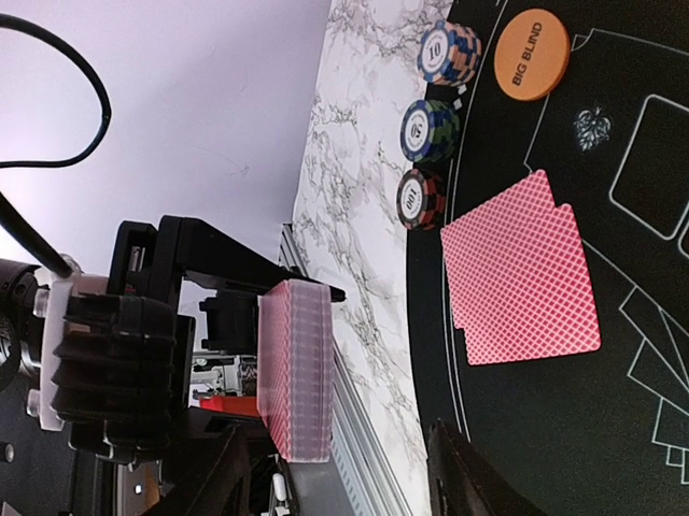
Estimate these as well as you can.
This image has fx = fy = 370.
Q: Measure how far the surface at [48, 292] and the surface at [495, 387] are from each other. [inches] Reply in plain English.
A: I'd say 7.7 inches.
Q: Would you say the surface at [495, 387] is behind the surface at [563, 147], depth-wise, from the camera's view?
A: Yep
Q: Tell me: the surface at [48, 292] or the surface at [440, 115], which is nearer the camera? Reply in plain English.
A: Closer: the surface at [48, 292]
